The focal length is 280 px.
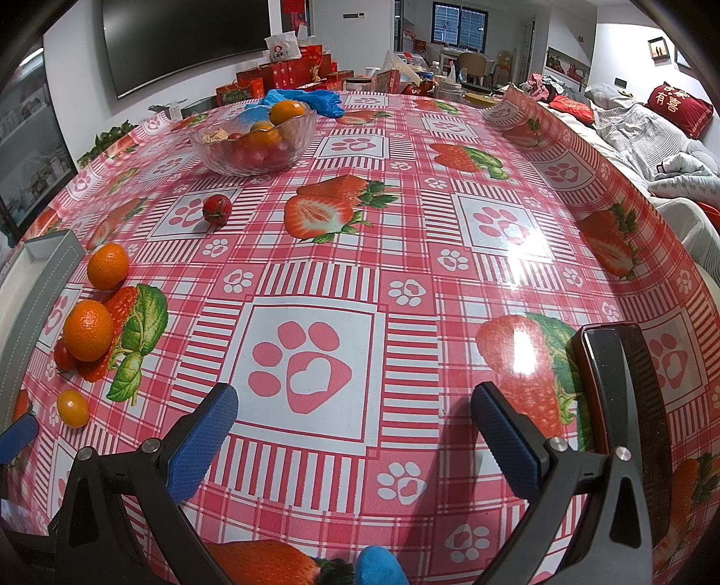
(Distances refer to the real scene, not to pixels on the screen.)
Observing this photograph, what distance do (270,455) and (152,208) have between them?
0.27 m

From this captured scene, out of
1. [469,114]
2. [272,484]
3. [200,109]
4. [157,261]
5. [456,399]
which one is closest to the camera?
[272,484]

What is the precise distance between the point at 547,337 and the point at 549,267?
0.06 m

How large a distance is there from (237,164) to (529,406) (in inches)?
11.01

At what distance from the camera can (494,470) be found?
0.299ft

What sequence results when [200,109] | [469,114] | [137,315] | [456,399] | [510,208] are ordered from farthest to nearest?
[200,109] > [469,114] > [510,208] > [137,315] > [456,399]

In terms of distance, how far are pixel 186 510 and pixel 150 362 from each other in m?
0.08

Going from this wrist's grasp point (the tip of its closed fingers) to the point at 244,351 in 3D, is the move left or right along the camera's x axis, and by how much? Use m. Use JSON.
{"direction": "left", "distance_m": 0.054}

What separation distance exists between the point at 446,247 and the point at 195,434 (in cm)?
16.6

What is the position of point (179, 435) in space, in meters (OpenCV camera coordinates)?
(-0.055, 0.040, 0.068)

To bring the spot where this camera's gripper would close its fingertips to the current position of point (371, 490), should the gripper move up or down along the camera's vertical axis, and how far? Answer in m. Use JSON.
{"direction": "down", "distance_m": 0.035}

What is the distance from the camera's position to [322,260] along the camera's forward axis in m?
0.16

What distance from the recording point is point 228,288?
15.0 centimetres

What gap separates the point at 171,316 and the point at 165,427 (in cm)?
6.7

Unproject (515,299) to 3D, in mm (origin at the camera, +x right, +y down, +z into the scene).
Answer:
(96, -5, 143)

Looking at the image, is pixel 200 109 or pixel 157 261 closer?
pixel 157 261

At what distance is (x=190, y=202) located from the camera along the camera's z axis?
0.21 meters

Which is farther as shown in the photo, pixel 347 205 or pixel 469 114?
pixel 469 114

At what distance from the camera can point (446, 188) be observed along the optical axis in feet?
0.69

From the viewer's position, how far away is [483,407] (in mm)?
94

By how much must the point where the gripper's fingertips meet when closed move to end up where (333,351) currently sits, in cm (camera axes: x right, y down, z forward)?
(-1.0, -1.6, -0.3)

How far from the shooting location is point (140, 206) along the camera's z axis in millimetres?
222

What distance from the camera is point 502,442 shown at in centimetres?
7.6

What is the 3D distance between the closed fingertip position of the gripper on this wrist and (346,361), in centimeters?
1.4

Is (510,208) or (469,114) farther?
(469,114)

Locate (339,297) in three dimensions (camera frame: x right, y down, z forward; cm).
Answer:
(-0.7, -0.5, 14.4)

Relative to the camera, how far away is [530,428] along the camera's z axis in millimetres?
69
